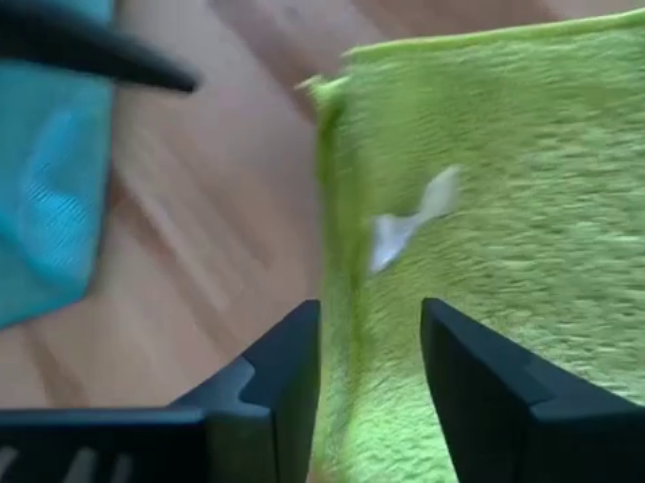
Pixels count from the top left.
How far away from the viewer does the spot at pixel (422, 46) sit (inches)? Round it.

Around 6 in

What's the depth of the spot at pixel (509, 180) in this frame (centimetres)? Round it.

Around 15 cm

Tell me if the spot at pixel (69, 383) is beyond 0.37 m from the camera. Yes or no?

No

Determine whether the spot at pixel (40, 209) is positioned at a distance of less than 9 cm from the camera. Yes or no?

No

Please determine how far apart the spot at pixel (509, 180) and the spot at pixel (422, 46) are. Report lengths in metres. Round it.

Around 0.06 m

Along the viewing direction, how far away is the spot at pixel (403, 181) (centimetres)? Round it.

Around 16 cm

